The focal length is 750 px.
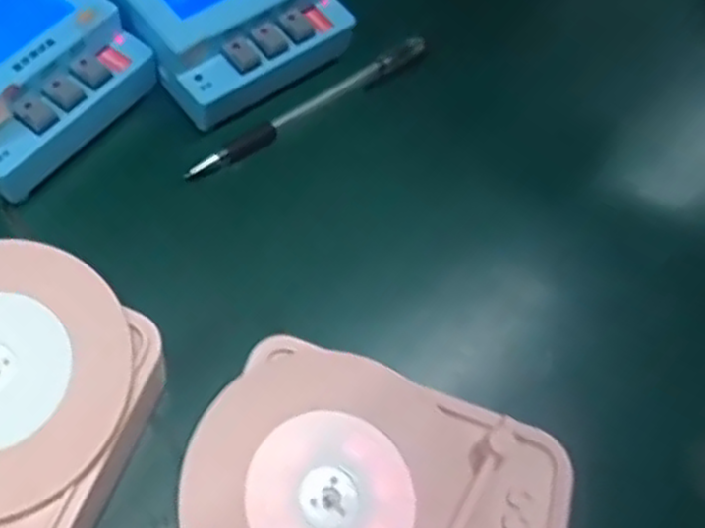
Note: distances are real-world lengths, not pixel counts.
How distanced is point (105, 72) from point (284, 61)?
9.1 cm

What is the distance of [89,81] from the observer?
1.134 ft

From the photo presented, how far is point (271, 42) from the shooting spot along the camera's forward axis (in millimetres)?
371

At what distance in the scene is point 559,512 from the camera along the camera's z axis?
292 millimetres

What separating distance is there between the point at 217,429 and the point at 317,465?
37 millimetres

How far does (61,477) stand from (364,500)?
141 millimetres

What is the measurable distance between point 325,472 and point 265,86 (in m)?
0.20

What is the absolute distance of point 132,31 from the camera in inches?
14.40

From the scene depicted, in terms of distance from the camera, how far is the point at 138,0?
35.3 cm

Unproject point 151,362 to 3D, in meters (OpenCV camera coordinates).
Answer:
(-0.077, 0.037, 0.283)

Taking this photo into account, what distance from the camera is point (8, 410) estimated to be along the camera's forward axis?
10.49 inches

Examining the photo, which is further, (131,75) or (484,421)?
(131,75)

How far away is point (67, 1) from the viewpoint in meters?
0.35

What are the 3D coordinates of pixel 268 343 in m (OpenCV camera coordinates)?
(-0.033, 0.030, 0.292)

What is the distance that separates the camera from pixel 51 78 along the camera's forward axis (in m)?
0.34

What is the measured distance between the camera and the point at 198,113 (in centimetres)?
36.6

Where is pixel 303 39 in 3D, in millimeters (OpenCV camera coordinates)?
(-26, -116, 379)

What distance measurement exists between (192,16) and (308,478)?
224 mm
